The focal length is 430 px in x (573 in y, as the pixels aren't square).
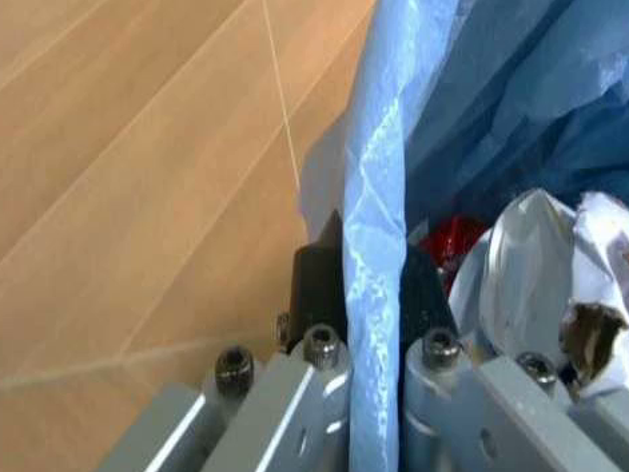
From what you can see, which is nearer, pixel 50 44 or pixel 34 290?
pixel 34 290

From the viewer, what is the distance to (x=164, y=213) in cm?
47.9

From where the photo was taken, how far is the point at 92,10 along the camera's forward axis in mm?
574

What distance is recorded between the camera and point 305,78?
58.7 centimetres

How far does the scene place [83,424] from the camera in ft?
1.274

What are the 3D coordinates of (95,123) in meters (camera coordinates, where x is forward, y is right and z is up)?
(0.508, -0.257, 0.099)

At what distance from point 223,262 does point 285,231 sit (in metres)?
0.073

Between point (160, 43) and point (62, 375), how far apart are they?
334 millimetres

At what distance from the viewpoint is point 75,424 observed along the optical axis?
1.271 ft

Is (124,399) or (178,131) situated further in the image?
(178,131)

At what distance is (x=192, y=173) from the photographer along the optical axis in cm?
50.4

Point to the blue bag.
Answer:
[374, 300]

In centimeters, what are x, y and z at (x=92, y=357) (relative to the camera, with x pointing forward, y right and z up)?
(41.1, -21.0, -8.6)

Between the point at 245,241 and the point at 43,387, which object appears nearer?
the point at 43,387

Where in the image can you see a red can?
(450,238)

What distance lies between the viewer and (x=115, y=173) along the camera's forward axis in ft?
1.601

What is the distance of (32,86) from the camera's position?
0.514m

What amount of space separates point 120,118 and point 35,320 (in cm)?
19.7

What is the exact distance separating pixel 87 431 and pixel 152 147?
0.241 metres
